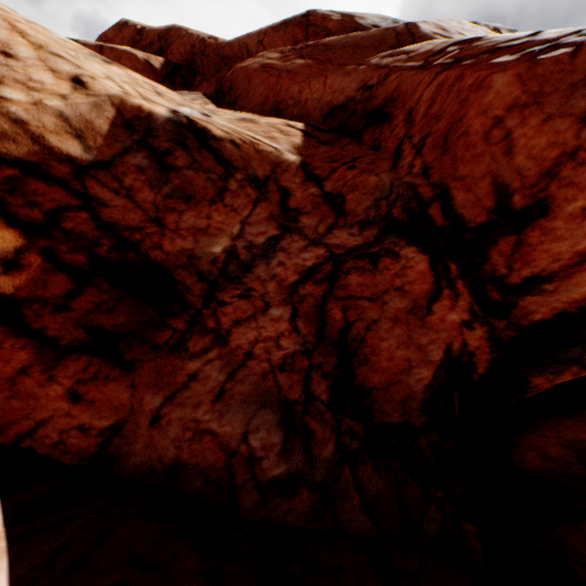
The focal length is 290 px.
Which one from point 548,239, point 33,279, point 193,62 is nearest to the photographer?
point 33,279

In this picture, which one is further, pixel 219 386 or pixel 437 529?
pixel 437 529

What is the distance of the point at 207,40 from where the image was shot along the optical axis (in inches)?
575

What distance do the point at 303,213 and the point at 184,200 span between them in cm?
201

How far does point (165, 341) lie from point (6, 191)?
2744mm

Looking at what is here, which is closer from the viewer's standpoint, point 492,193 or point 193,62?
point 492,193

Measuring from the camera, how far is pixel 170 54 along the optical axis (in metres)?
15.1

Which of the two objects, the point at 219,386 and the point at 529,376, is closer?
the point at 219,386

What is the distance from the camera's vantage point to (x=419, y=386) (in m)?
4.93

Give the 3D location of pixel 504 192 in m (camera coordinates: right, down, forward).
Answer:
(3.18, -1.50, 4.39)

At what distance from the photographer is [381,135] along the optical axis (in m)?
6.16

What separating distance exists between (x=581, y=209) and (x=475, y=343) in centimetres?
231

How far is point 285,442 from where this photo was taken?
14.0 ft

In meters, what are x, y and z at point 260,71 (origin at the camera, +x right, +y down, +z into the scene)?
(-1.12, -7.64, 10.12)

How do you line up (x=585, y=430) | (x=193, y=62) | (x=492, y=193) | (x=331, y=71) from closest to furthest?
1. (x=492, y=193)
2. (x=585, y=430)
3. (x=331, y=71)
4. (x=193, y=62)

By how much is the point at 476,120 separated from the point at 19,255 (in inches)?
261

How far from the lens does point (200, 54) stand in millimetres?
14336

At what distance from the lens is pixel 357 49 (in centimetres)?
901

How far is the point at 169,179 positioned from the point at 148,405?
11.3ft

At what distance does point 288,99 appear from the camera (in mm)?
8641

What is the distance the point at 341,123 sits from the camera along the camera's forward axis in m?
7.03

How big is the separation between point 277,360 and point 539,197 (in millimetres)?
4446

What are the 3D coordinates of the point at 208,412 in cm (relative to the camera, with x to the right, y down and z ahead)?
(-122, 172, 421)
